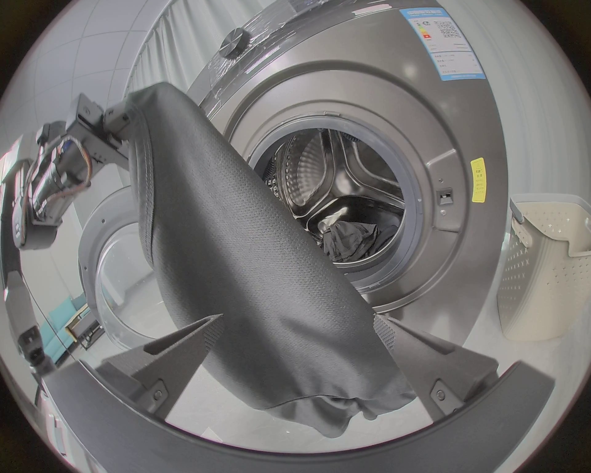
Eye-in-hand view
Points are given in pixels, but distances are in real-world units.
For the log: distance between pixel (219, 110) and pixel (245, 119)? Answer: 6.4 cm.
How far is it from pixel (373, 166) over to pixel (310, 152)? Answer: 21.1 cm.
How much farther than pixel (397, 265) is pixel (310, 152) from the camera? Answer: 27.1 cm.
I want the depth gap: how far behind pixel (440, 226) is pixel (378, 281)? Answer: 8.7 cm.
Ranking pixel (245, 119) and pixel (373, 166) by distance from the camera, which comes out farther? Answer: Pixel (373, 166).
